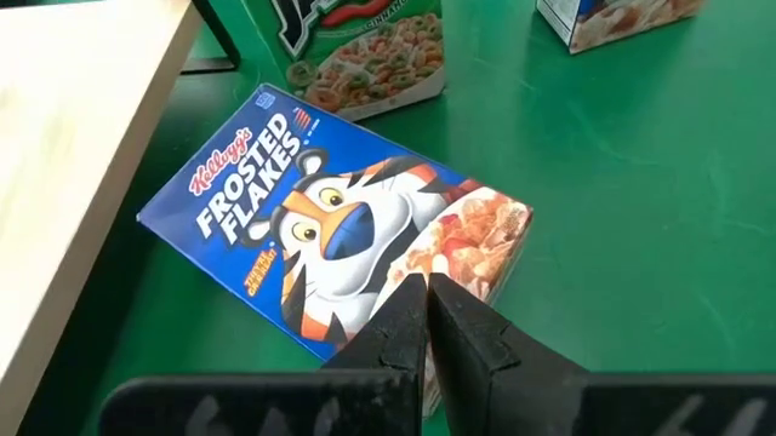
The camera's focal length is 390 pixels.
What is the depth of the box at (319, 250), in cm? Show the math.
Physical size ≈ 6.9 cm
Edges: (282, 330), (375, 135)
Size in pixels = sqrt((375 - 282)^2 + (330 - 135)^2) = 216 px
Depth = focal length * physical size / size in pixels = 390 * 6.9 / 216 = 12.5 cm
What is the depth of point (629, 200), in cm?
15.8
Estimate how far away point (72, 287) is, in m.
0.136
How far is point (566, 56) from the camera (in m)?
0.199
